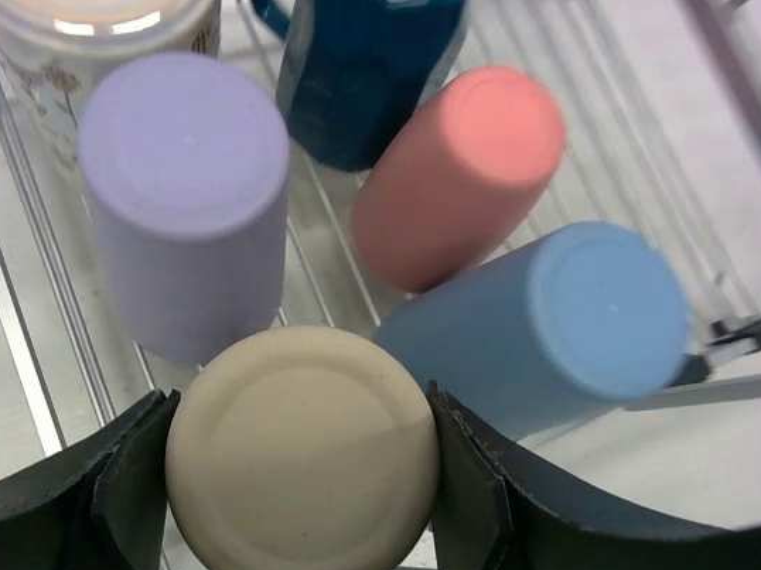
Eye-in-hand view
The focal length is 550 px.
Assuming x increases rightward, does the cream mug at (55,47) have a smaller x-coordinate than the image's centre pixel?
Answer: yes
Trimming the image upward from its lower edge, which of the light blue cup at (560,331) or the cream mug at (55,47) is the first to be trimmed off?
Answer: the light blue cup
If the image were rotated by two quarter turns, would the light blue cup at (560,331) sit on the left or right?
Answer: left
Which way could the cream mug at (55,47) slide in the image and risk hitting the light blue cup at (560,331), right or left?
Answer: right
